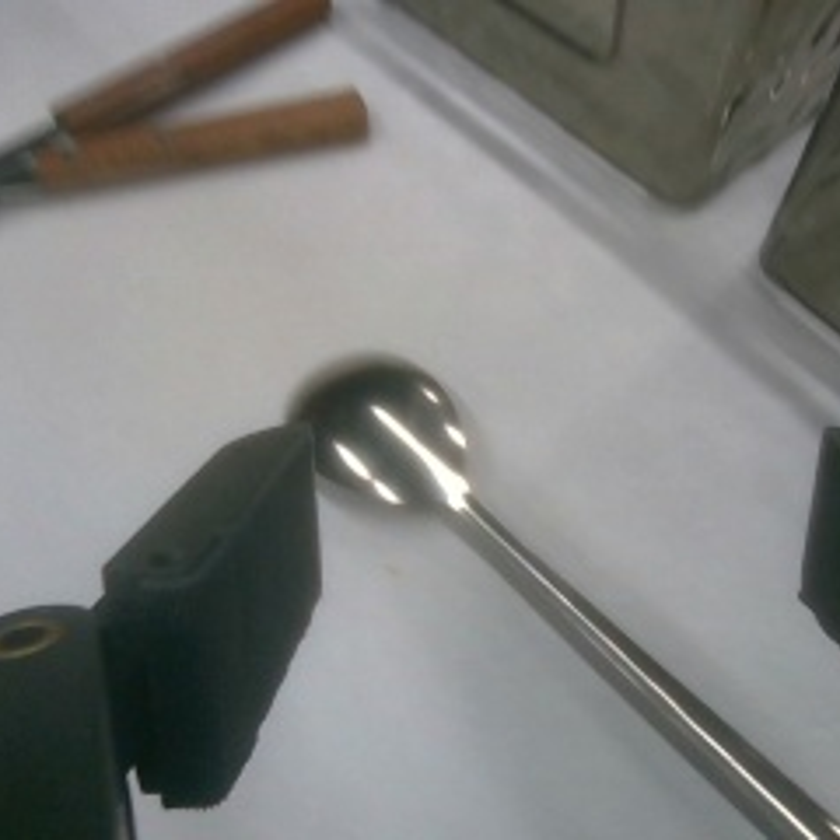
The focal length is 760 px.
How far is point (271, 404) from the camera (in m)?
0.20
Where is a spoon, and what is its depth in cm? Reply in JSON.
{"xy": [376, 411], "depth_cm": 19.2}
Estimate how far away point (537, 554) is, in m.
0.18
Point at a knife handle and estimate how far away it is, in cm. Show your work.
Position in the image: (306, 124)
Edge pixels: (32, 170), (367, 113)
Span in the image = √((367 − 32)² + (170 − 113)²) = 340 px
Actual span ≈ 9.9 cm
Depth = focal length × actual span ÷ span in the image = 760 × 9.9 ÷ 340 = 22.1 cm
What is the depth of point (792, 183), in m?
0.19
